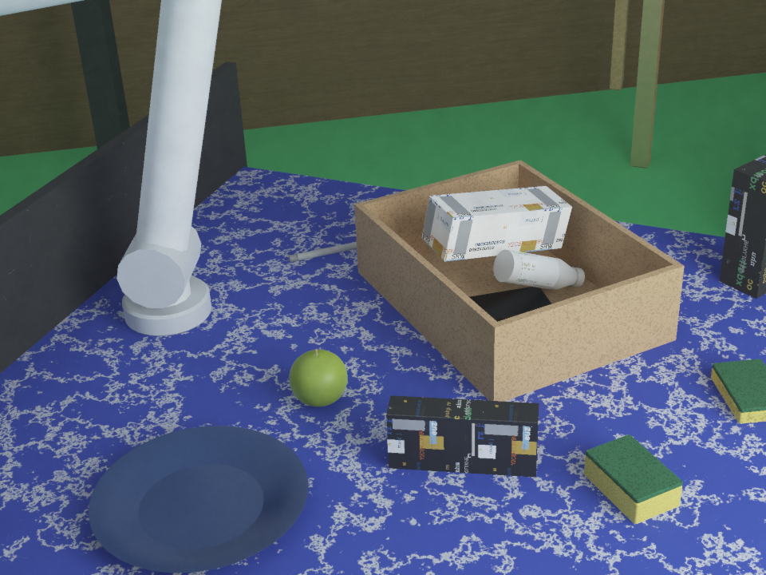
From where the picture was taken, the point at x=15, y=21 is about 12.0 feet away.
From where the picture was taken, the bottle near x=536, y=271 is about 5.4 feet away.
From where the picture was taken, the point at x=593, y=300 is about 4.9 feet away.
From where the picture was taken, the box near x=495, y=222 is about 5.3 feet away.
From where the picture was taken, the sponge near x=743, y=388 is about 4.8 feet away.
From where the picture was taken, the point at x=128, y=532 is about 4.2 feet away.
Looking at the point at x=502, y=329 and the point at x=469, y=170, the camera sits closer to the point at x=502, y=329.
